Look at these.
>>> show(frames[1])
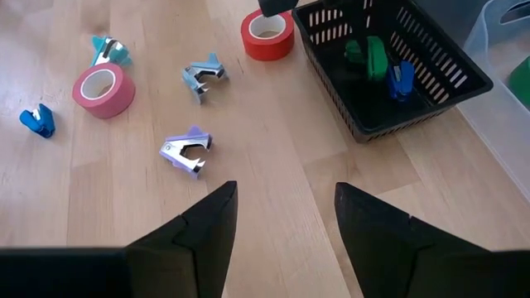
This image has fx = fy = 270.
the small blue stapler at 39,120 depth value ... 11.9 inches.
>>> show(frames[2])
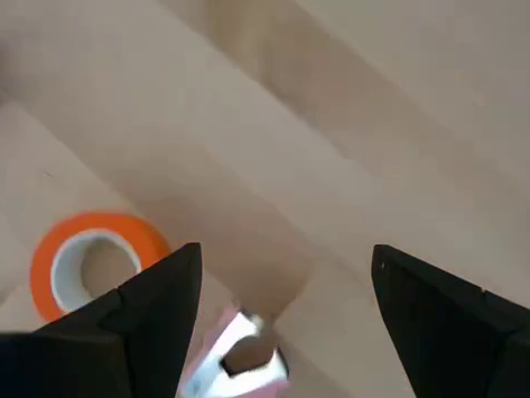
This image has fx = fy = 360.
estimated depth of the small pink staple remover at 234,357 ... 6.9 inches.
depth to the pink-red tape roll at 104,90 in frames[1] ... 12.5 inches.
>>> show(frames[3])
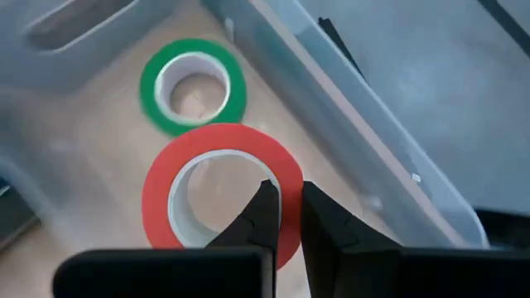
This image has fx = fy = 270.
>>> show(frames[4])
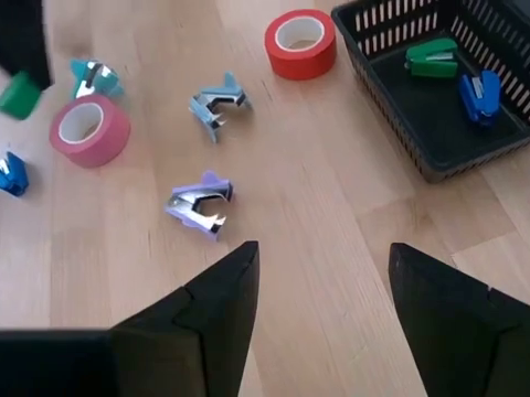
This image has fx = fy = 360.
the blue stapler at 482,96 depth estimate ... 9.8 inches.
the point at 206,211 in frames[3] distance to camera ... 6.8 inches.
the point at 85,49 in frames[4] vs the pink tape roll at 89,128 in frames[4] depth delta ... 2.8 inches.
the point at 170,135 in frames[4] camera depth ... 12.8 inches.
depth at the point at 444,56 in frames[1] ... 9.4 inches.
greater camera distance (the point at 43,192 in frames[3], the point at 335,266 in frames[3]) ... The point at 43,192 in frames[3].
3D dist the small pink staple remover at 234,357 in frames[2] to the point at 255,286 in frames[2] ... 1.4 inches.
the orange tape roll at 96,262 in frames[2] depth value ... 7.4 inches.
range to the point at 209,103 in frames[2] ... 7.7 inches.
